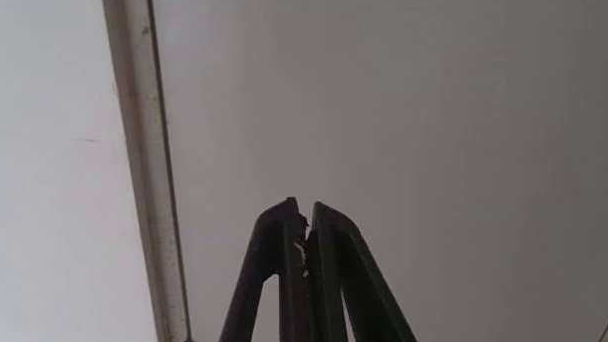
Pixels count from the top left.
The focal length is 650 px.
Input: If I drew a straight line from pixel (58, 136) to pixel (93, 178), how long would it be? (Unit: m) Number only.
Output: 0.056
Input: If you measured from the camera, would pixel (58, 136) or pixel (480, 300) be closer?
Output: pixel (58, 136)
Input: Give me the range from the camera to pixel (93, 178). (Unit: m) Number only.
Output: 0.657
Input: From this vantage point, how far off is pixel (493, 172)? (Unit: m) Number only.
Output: 0.654
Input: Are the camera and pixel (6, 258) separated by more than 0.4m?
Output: yes
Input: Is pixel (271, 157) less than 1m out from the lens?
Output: yes
